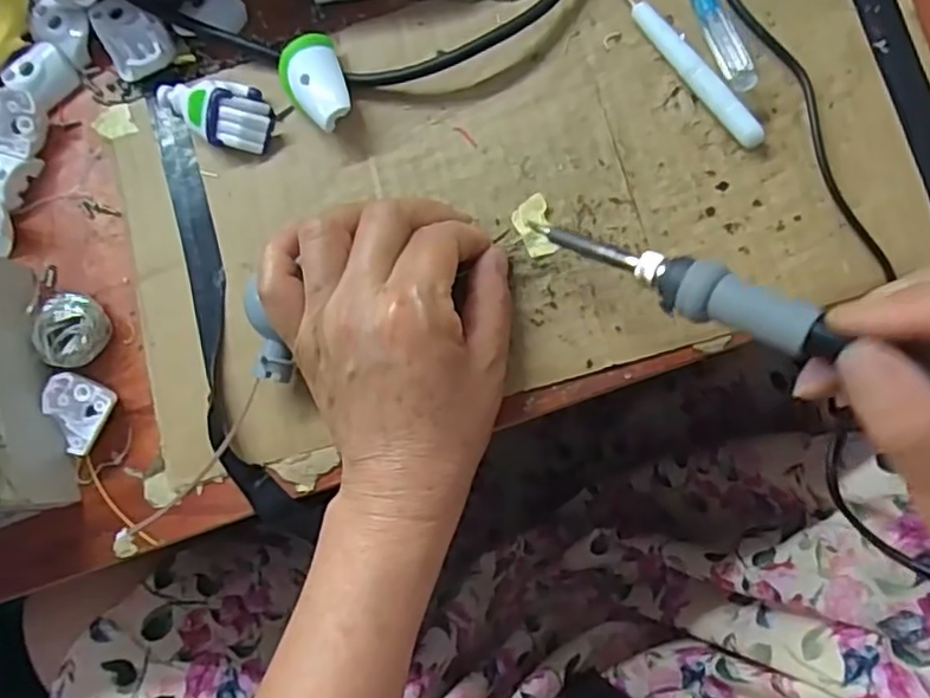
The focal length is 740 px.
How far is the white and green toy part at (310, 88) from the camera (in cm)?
34.0
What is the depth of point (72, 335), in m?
0.334
